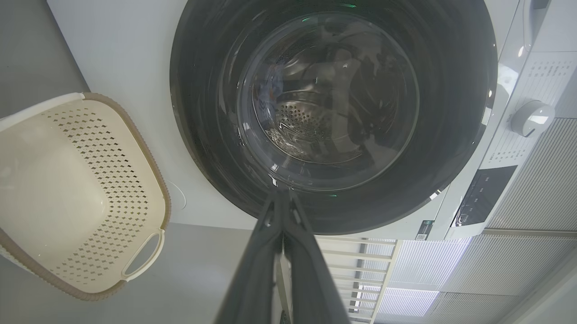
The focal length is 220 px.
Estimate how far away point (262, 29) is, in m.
0.288
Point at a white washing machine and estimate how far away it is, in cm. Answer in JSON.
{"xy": [281, 60], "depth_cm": 32.8}
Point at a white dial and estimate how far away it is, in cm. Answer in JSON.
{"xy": [532, 119], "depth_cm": 29.5}
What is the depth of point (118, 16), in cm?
30.3
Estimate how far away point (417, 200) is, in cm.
35.6
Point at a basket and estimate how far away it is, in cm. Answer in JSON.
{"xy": [84, 201], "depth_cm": 39.8}
